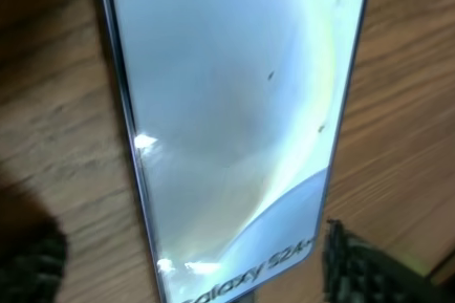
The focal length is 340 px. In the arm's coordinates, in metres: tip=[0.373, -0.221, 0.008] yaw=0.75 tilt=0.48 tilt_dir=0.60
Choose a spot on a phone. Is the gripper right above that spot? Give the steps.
Phone: pixel (234, 5)
Spot straight below the gripper: (174, 212)
Error right in the image ≈ 0.017 m
Error up in the image ≈ 0.061 m
Image right, in the arm's axes = (cos(yaw), sin(yaw)) = (cos(0.75), sin(0.75)) = (0.732, 0.682)
Image up, in the arm's axes = (-sin(yaw), cos(yaw)) = (-0.682, 0.732)
Move = error right × image right + error up × image up = 0.017 × (0.732, 0.682) + 0.061 × (-0.682, 0.732) = (-0.029, 0.056) m
New position = tip + move = (0.373, -0.221) + (-0.029, 0.056) = (0.344, -0.165) m
Length of the move = √((-0.029)² + 0.056²) = 0.063 m
Lined up (within 0.02 m)? 0.063 ≥ 0.02, so no
